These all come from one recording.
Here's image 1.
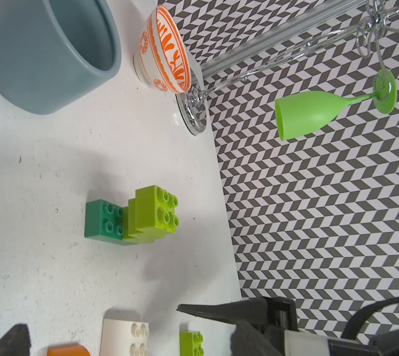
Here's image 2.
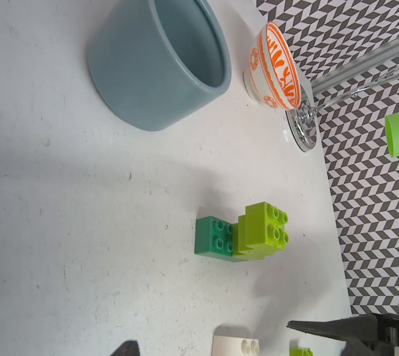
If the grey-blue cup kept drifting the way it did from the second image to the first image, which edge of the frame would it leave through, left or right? left
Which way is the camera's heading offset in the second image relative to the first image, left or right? left
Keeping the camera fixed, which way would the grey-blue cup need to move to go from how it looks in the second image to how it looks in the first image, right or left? left
